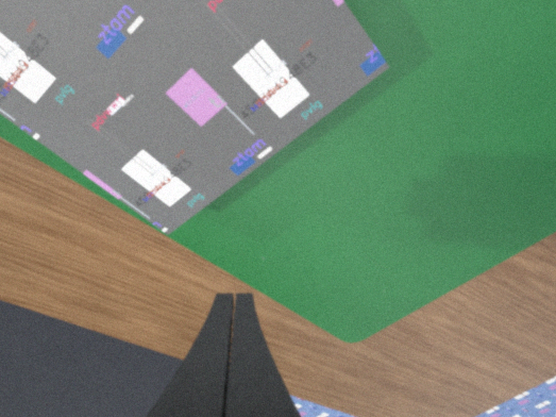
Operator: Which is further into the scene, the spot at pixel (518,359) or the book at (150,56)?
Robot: spot at pixel (518,359)
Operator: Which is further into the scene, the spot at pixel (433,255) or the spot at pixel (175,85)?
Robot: spot at pixel (433,255)
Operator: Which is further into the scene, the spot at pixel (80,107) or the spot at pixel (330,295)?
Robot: spot at pixel (330,295)
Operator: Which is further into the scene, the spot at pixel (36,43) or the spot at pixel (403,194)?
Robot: spot at pixel (403,194)
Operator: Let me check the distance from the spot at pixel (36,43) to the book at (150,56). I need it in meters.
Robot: 0.039
